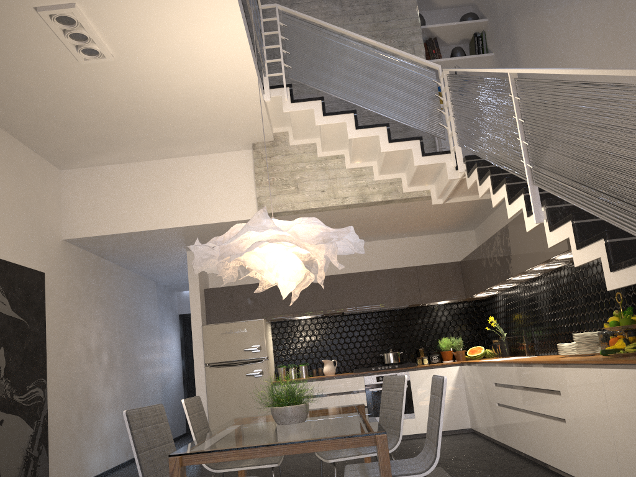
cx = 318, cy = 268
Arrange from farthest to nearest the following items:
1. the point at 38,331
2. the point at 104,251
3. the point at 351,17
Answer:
the point at 104,251 → the point at 351,17 → the point at 38,331

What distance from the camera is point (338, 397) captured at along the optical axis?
706cm

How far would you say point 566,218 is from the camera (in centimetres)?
303

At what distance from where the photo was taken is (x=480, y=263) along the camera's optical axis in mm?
6638

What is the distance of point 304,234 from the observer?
3.28 meters

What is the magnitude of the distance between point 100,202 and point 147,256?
1366mm

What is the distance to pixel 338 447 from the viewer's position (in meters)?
2.54

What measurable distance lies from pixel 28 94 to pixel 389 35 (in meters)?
3.86

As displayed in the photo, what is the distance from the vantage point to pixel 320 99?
529 cm

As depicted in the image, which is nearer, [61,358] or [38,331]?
[38,331]

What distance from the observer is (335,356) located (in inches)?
305

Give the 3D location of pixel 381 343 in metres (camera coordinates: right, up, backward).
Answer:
(0.90, -1.06, -7.75)

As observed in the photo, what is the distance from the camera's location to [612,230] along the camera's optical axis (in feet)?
8.62

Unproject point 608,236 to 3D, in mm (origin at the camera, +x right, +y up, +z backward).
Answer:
(1385, 155, -2624)

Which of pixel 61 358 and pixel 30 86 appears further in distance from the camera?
pixel 61 358

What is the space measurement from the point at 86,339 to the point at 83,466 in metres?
1.42

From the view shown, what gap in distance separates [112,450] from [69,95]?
4.40 meters

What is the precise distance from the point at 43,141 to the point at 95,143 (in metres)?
0.50

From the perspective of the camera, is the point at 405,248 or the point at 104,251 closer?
the point at 104,251

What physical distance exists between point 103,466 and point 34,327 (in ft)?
7.26

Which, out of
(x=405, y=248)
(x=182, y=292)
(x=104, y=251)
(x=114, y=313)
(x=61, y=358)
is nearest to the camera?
(x=61, y=358)

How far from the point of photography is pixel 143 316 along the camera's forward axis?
28.3 ft

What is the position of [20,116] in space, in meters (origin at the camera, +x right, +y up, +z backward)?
(-2.71, 1.39, -5.01)
